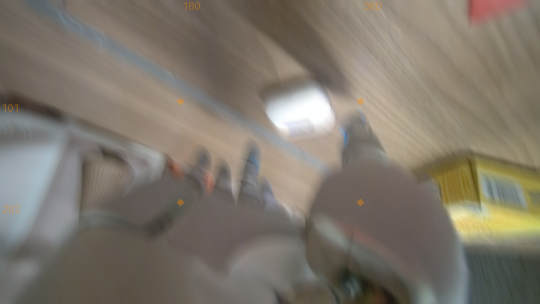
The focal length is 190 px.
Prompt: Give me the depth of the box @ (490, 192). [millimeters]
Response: 172 millimetres

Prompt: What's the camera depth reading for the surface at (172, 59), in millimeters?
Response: 170 millimetres

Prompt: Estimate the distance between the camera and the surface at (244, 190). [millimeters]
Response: 156 millimetres

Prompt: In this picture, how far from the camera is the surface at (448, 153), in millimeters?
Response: 193 millimetres

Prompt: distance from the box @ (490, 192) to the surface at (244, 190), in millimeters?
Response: 223 millimetres

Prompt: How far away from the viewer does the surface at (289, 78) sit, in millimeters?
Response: 158 millimetres

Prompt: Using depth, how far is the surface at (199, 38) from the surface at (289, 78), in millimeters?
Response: 76 millimetres

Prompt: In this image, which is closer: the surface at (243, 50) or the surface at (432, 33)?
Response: The surface at (432, 33)

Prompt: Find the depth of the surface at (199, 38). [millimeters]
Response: 146 millimetres

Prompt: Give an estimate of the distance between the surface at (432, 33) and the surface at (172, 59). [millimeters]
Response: 195 millimetres

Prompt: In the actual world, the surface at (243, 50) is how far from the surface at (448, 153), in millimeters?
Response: 222 millimetres

